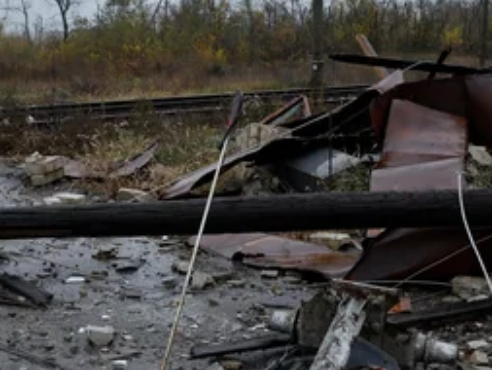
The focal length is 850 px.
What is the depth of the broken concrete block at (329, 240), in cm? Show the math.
Edges: (308, 237), (356, 244)
Real span ≈ 37.2 cm
Apparent span = √((356 - 308)² + (244 - 237)²) = 49 px
Distance = focal length × real span / apparent span = 850 × 37.2 / 49 = 645.3 cm
